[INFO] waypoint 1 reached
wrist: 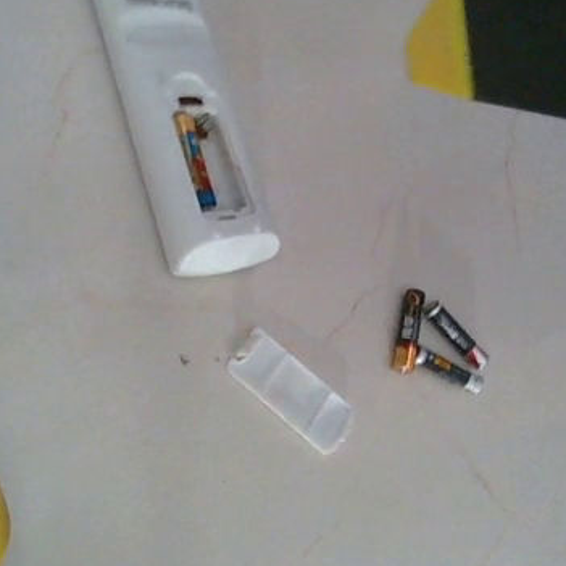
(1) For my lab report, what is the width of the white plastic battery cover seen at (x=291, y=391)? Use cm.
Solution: 2.4 cm
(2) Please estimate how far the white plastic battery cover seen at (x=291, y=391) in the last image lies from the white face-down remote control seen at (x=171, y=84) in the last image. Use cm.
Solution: 14.1 cm
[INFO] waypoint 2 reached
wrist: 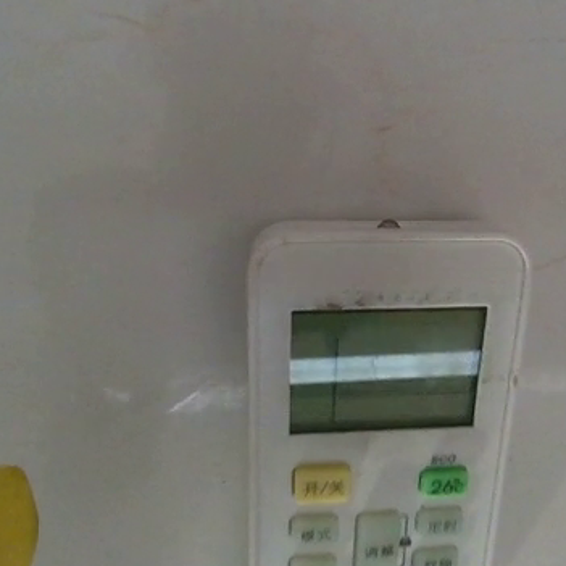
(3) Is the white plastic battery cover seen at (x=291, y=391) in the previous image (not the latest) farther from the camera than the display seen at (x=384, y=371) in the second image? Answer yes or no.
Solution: yes
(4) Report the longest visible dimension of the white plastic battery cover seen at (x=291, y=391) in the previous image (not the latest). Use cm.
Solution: 6.2 cm
